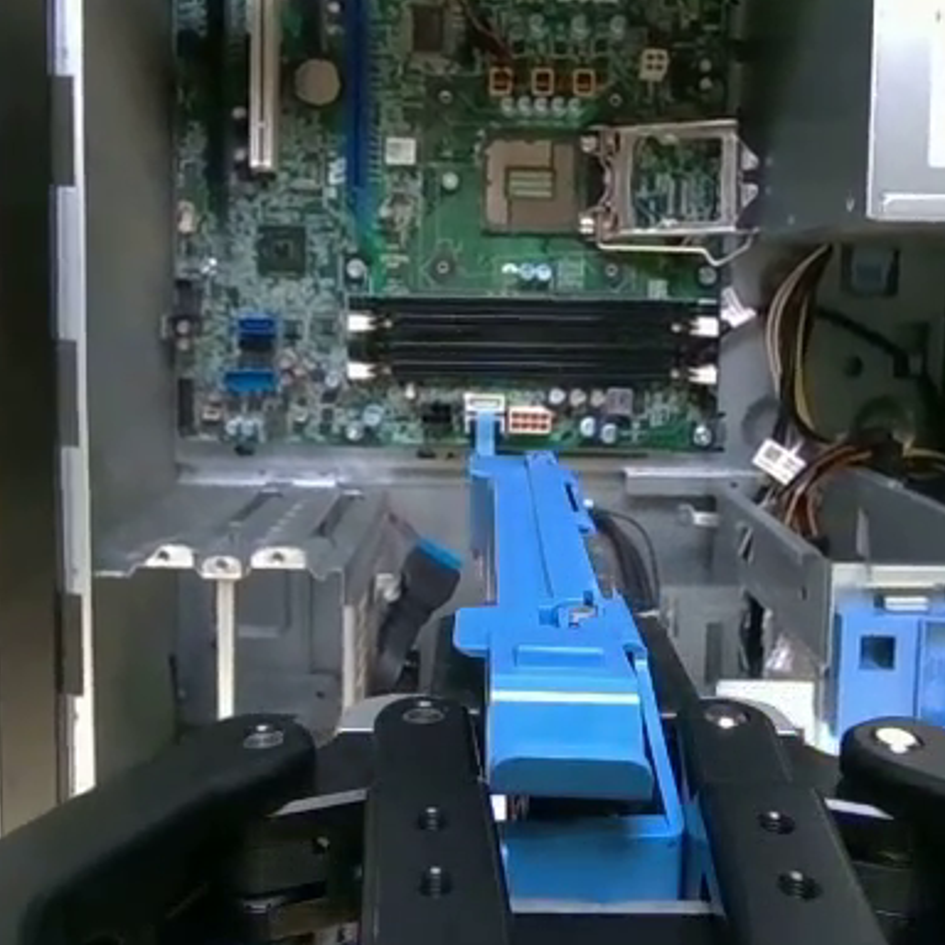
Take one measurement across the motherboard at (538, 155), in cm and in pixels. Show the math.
Real span: about 24.7 cm
Edges: (178, 155), (746, 155)
Span in pixels = 746 - 178 = 568 px
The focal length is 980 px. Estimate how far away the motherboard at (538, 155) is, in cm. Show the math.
Distance = focal length * real span / span in pixels = 980 * 24.7 / 568 = 42.6 cm
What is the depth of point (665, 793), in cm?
11.1
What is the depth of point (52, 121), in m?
0.28
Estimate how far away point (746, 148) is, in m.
0.40
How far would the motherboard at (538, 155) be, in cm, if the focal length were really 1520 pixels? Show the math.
Distance = focal length * real span / span in pixels = 1520 * 24.7 / 568 = 66.1 cm
